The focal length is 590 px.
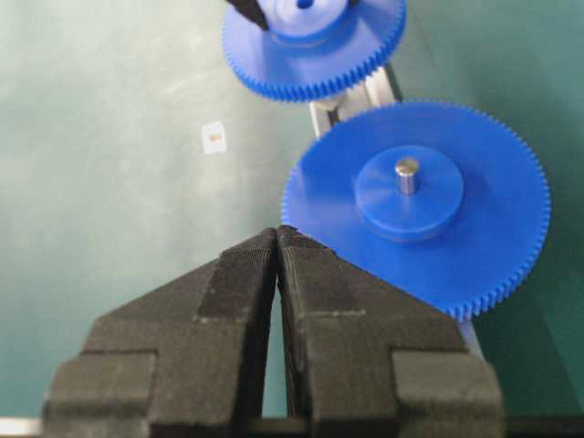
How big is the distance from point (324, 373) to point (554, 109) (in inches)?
15.61

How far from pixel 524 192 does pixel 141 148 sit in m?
0.291

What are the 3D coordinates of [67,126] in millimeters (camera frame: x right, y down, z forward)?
(-187, -87, 504)

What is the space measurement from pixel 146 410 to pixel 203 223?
35.4 cm

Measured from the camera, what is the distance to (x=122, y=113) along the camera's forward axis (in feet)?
1.635

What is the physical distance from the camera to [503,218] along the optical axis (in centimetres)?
31.8

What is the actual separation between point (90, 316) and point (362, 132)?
217mm

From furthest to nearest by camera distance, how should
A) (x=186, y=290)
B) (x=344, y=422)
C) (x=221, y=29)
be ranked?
(x=221, y=29) > (x=186, y=290) > (x=344, y=422)

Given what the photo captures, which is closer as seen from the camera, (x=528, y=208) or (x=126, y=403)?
(x=126, y=403)

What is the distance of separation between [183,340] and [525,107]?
0.396 metres

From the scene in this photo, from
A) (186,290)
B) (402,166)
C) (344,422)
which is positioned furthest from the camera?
(402,166)

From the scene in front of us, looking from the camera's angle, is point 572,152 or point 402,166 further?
point 572,152

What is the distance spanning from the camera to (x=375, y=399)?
70 millimetres

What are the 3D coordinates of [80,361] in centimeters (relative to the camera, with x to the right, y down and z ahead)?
(-2.6, 1.7, 7.5)

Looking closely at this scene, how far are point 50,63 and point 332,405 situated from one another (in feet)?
1.849

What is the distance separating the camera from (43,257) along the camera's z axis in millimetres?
434

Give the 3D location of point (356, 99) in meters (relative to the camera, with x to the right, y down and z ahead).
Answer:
(0.049, -0.092, 0.424)

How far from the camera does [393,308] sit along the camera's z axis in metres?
0.089

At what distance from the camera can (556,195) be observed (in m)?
0.376

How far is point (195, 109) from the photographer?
1.586 ft

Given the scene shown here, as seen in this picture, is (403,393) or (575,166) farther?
(575,166)

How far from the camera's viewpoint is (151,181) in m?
0.452

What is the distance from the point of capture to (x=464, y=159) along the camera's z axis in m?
0.342
